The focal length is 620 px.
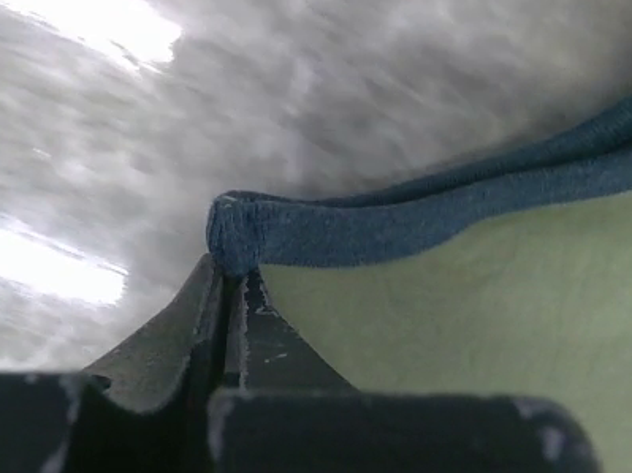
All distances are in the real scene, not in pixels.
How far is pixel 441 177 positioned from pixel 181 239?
83mm

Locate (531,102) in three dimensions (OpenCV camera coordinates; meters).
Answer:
(0.066, -0.042, 0.195)

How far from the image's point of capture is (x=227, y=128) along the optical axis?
0.602ft

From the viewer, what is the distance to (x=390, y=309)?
0.200 m

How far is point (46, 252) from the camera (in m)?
0.185

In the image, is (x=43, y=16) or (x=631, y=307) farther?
(x=631, y=307)

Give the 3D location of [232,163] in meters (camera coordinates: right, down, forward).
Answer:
(-0.026, -0.022, 0.187)

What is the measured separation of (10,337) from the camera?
0.625ft

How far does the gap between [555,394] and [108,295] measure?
15.1cm

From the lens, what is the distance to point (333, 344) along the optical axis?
20.0cm

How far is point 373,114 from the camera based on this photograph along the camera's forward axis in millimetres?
189

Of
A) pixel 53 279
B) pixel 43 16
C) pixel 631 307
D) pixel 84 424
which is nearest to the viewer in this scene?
pixel 84 424

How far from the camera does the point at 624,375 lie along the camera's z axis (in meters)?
0.220

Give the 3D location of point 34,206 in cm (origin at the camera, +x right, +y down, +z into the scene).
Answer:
(-8.5, -0.9, 18.1)

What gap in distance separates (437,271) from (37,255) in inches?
4.91

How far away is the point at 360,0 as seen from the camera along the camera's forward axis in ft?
0.588

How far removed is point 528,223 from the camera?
0.651 ft

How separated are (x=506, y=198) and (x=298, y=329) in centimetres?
7.4

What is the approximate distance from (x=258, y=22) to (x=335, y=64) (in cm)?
2.6

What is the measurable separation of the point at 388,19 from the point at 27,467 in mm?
173

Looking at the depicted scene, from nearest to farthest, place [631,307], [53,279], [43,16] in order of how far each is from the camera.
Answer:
[43,16]
[53,279]
[631,307]

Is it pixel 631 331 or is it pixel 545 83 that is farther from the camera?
pixel 631 331

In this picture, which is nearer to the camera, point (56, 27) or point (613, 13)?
point (56, 27)
